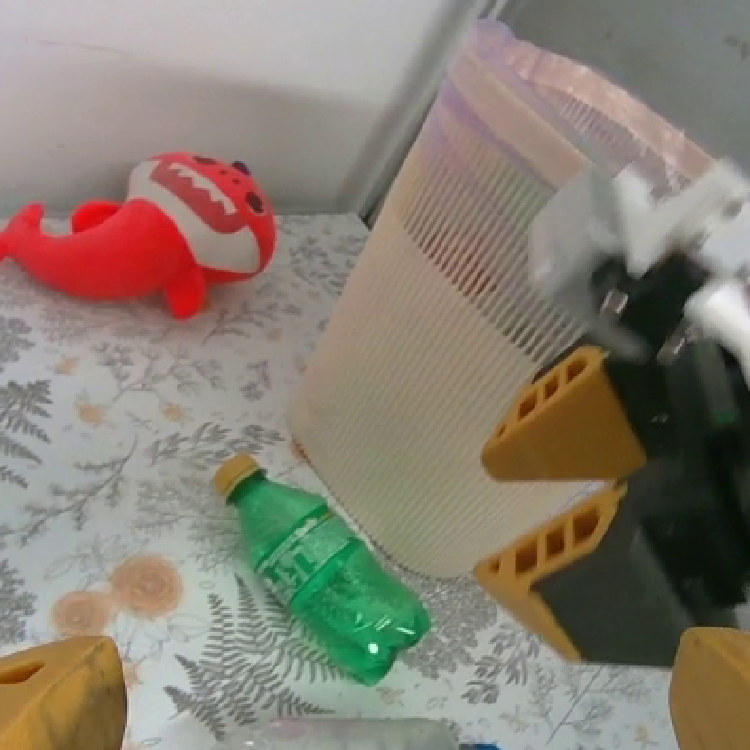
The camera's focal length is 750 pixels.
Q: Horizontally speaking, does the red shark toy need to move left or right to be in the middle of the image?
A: right
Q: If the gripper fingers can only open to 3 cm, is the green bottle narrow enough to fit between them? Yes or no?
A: no
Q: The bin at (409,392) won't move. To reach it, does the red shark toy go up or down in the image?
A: down
